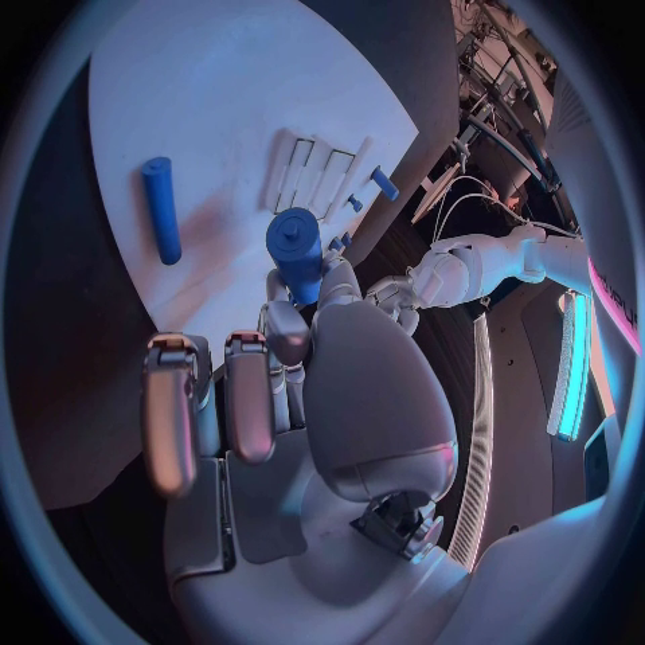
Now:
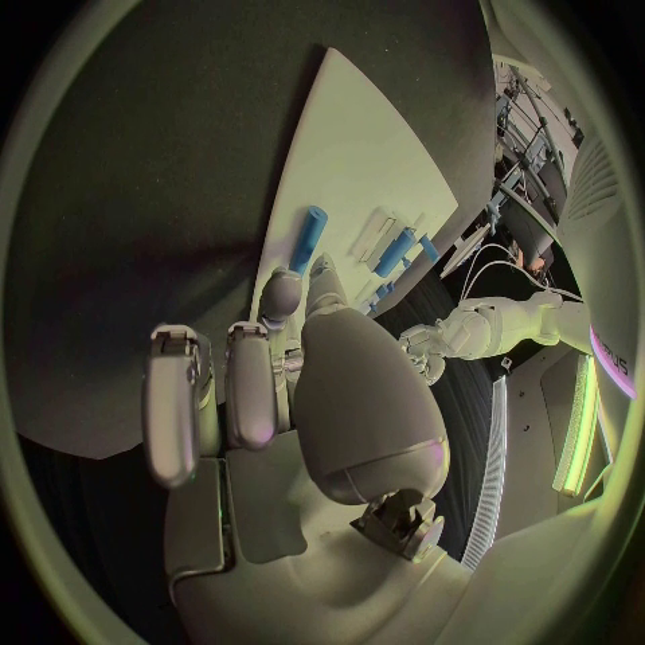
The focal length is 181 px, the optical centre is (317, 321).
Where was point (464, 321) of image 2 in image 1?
[437, 266]
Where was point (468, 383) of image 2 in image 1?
[449, 325]
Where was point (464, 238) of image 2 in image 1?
[432, 179]
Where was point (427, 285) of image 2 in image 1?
[398, 231]
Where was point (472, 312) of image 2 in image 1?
[446, 254]
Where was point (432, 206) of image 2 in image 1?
[380, 127]
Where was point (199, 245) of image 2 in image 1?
[49, 273]
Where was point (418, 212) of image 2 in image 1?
[362, 137]
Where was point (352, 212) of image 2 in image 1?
[237, 146]
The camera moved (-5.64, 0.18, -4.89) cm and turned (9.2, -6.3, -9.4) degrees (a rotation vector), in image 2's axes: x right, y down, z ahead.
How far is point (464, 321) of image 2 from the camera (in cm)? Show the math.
In image 1: (437, 266)
Lens distortion: too large to triangulate
Depth ≈ 33.2 cm
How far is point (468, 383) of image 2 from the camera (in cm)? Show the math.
In image 1: (449, 325)
Lens distortion: too large to triangulate
Depth ≈ 148.9 cm
